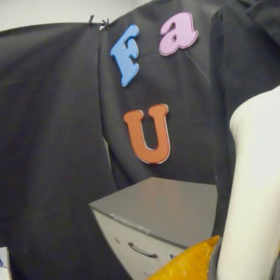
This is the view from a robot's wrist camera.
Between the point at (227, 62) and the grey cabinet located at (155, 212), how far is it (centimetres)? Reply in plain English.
The grey cabinet located at (155, 212) and the point at (227, 62) are 44 cm apart.
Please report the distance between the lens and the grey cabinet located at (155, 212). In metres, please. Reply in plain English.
The camera is separated from the grey cabinet located at (155, 212) by 0.53 m.
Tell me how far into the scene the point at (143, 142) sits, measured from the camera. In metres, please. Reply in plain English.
The point at (143, 142) is at a depth of 1.09 m.
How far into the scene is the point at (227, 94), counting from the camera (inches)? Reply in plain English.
The distance between the lens and the point at (227, 94) is 10 in.
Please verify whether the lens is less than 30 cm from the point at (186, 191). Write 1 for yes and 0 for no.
0
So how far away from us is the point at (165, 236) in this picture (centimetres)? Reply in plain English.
The point at (165, 236) appears at a camera distance of 40 cm.
